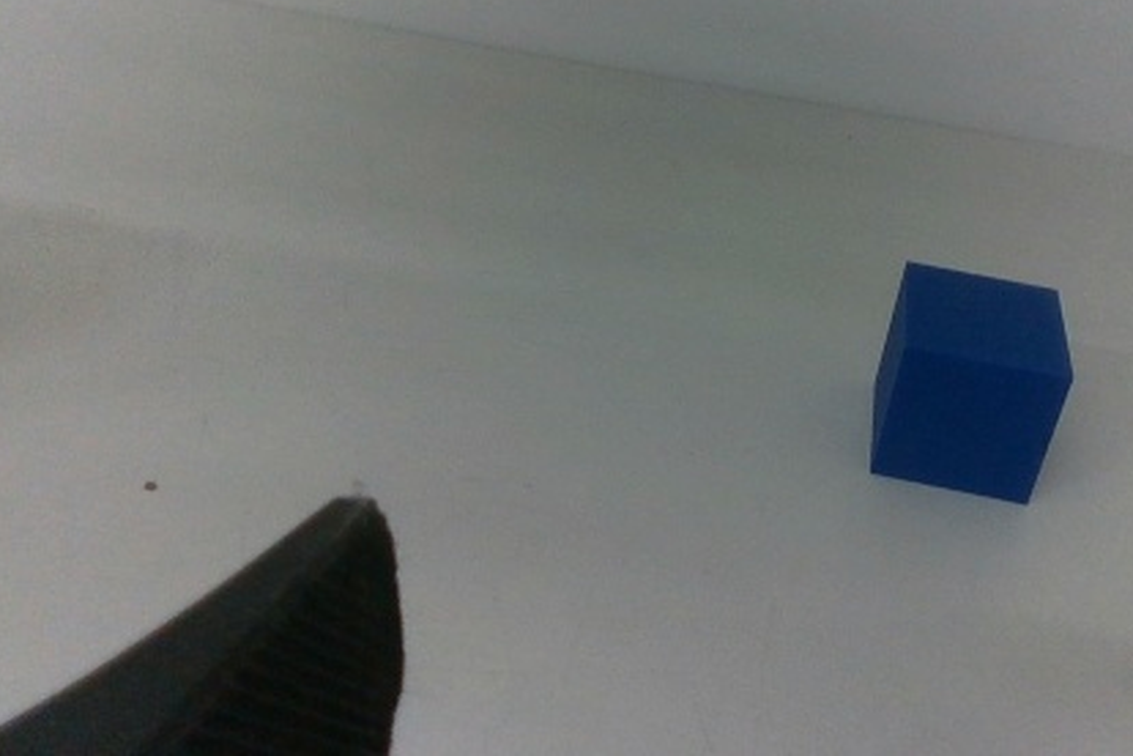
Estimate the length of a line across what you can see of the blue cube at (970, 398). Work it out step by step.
Real size ≈ 6.7 cm
Edges: (952, 489), (994, 279)
Size in the image = sqrt((994 - 952)^2 + (489 - 279)^2) = 214 px
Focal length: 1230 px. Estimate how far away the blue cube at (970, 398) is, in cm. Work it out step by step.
Distance = focal length * real size / size in the image = 1230 * 6.7 / 214 = 38.5 cm
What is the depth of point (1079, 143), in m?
0.625
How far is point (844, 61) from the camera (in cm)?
61.6
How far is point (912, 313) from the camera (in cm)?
37.2
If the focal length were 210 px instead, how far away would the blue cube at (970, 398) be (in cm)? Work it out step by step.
Distance = focal length * real size / size in the image = 210 * 6.7 / 214 = 6.6 cm
